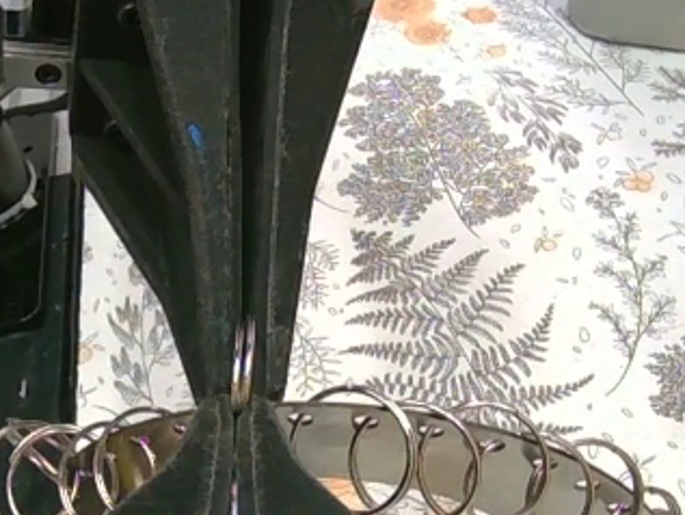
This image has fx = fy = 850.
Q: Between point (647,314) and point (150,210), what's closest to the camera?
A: point (150,210)
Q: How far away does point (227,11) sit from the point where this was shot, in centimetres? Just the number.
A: 14.2
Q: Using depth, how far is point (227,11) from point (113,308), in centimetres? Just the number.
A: 31.5
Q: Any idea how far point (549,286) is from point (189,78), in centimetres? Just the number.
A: 30.8
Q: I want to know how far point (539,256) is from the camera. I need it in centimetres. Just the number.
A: 43.3
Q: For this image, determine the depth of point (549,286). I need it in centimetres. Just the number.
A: 41.9
